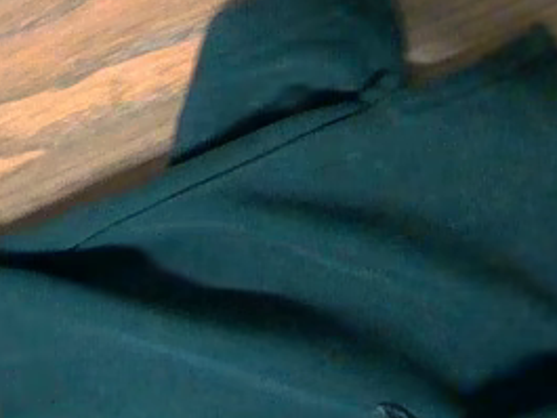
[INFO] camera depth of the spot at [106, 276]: 241 millimetres
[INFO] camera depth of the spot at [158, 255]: 235 millimetres
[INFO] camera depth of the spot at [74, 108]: 245 millimetres
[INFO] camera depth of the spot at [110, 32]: 240 millimetres
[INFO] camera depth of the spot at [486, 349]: 215 millimetres
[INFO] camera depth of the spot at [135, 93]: 239 millimetres
